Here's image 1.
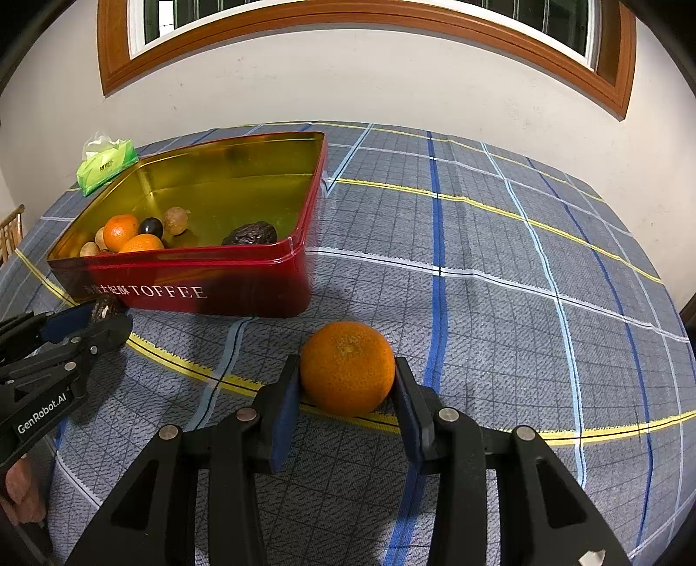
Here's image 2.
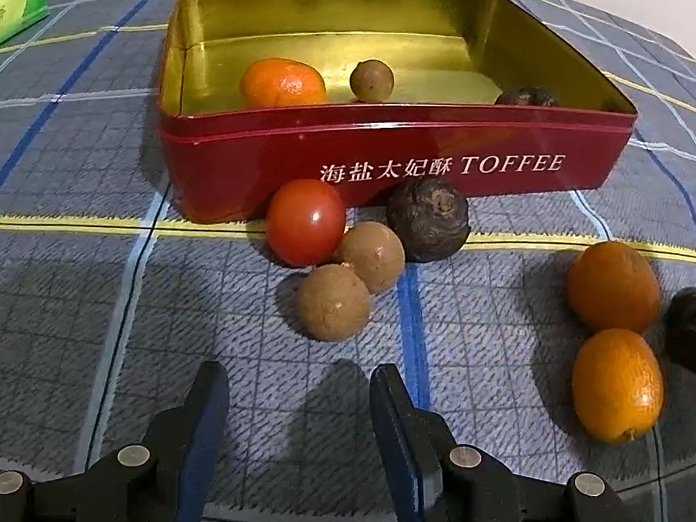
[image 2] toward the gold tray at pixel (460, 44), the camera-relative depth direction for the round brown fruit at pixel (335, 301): farther
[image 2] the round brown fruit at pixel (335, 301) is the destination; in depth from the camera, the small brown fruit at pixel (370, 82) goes closer
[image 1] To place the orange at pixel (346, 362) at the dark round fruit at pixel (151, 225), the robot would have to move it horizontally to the left in the image.
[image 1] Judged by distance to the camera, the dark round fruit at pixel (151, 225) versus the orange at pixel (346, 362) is farther.
